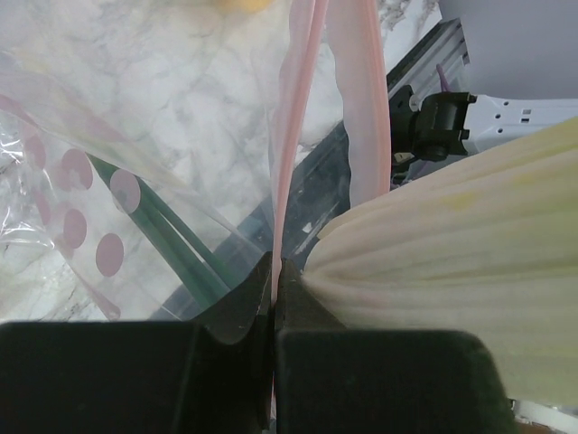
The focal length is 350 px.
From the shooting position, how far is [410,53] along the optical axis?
611mm

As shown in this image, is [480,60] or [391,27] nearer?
[391,27]

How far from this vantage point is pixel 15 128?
28.4cm

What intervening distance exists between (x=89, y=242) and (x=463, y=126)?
1.489 ft

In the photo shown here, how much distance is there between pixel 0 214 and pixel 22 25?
0.498ft

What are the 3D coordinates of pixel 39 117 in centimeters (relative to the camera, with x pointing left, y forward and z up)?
(20.9, 29.0, 8.6)

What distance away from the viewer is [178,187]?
0.377 metres

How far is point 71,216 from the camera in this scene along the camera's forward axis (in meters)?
0.317

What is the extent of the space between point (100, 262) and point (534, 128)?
497mm

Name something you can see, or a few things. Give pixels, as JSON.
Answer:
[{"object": "zipper", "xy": [291, 136]}]

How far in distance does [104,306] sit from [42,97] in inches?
7.72

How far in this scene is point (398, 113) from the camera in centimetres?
57.6

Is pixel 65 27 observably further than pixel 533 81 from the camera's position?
No

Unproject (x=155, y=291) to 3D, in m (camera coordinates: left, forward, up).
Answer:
(0.146, 0.378, -0.075)

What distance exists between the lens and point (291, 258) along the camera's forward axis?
49.7cm

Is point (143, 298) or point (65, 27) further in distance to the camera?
point (143, 298)

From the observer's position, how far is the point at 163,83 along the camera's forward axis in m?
0.354

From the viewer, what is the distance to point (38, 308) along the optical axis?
312 mm
